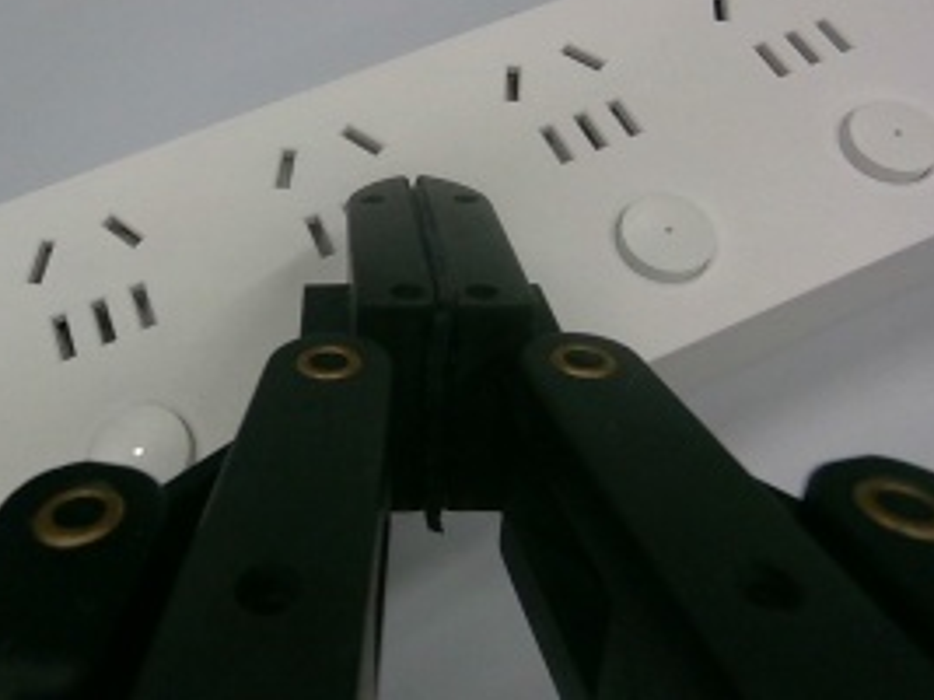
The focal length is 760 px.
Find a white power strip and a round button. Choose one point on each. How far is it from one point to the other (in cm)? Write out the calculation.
White power strip: pixel (753, 131), depth ≈ 12.6 cm
Round button: pixel (666, 236), depth ≈ 11.7 cm
Offset in the image plane ≈ 2.6 cm
Depth offset = 12.6 − 11.7 = 0.9 cm
Distance = √(offset in the image plane² + depth offset²) = √(2.6² + 0.9²) = 2.8 cm
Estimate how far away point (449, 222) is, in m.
0.094
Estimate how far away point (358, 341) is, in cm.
7.9
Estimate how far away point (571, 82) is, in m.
0.132
